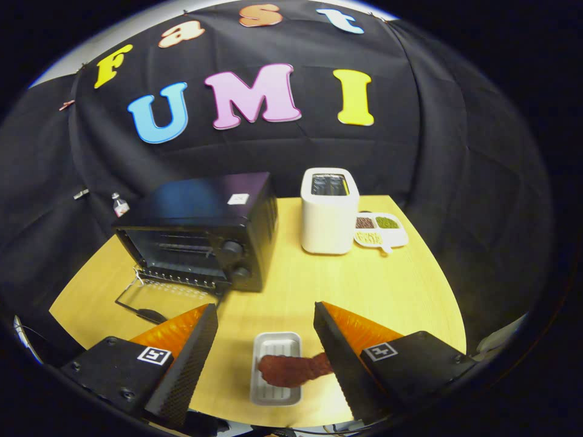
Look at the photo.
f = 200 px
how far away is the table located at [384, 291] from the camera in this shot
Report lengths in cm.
33.4 cm.
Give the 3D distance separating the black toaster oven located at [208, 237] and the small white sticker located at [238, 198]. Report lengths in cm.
9.5 cm.
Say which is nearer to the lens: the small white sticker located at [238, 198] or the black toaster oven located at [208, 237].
The black toaster oven.
